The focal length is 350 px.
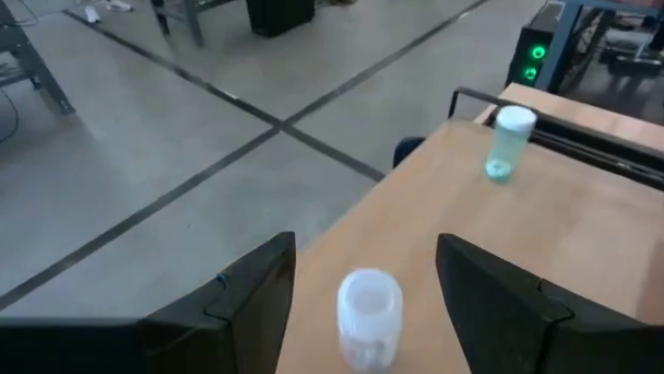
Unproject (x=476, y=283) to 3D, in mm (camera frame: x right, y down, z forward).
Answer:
(34, 22, 81)

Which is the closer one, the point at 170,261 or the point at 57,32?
the point at 170,261

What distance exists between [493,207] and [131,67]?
328.3cm

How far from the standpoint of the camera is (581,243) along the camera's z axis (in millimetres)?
253

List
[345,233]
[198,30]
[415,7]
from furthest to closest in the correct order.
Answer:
[415,7]
[198,30]
[345,233]

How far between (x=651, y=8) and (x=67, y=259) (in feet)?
7.739

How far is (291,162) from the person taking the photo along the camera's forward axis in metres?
1.893

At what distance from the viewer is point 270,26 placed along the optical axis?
3.137 metres

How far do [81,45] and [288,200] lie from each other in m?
2.941

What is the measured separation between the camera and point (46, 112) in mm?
2458

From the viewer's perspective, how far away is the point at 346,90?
7.888 feet

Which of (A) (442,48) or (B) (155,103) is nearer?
(B) (155,103)

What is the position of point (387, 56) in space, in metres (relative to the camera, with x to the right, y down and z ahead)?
(0.431, -1.017, 2.746)

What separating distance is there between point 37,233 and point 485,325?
2119 millimetres

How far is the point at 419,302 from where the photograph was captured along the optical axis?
23.1 centimetres

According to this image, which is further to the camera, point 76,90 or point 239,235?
point 76,90

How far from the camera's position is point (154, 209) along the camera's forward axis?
67.52 inches

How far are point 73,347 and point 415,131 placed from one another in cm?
206.3

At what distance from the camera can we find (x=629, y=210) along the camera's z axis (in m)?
0.271

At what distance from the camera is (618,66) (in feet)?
6.911

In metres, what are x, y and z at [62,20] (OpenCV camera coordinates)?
(-2.821, -1.747, 3.754)

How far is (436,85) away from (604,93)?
954 mm

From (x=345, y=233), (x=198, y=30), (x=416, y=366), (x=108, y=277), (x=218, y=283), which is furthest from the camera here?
(x=198, y=30)
